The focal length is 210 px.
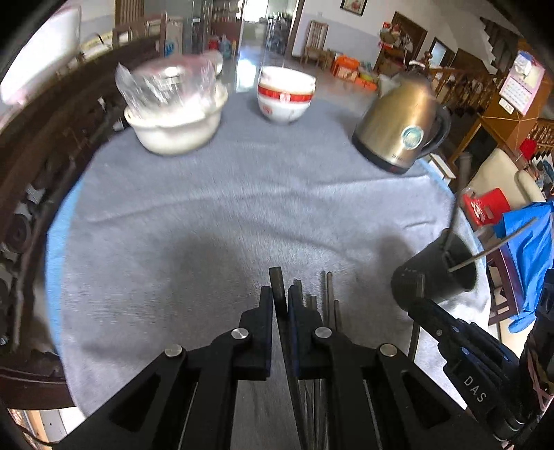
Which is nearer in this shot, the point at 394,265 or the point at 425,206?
the point at 394,265

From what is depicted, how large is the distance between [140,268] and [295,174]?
261mm

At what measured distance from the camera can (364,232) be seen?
291mm

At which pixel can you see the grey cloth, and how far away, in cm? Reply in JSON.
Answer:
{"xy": [215, 208], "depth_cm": 26.9}

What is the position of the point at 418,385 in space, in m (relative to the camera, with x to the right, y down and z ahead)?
(0.046, 0.048, 0.044)

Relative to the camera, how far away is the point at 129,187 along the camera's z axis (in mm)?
263

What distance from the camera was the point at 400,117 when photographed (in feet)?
0.977

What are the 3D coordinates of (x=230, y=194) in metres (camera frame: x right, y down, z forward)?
(-0.064, -0.060, 0.285)

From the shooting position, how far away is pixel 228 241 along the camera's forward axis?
248mm

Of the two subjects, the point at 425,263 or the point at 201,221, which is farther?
the point at 201,221

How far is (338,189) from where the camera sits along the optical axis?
328mm

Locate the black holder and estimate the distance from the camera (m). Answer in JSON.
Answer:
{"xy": [436, 273], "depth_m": 0.177}

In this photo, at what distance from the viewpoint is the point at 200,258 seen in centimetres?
23.1

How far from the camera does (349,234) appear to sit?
28.4 cm

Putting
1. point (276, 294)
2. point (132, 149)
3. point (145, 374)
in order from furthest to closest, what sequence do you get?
point (132, 149), point (276, 294), point (145, 374)

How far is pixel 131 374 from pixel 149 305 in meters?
0.082

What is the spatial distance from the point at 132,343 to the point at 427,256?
33.5 cm

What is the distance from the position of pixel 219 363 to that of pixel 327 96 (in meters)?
2.844

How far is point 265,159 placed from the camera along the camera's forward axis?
1.101ft
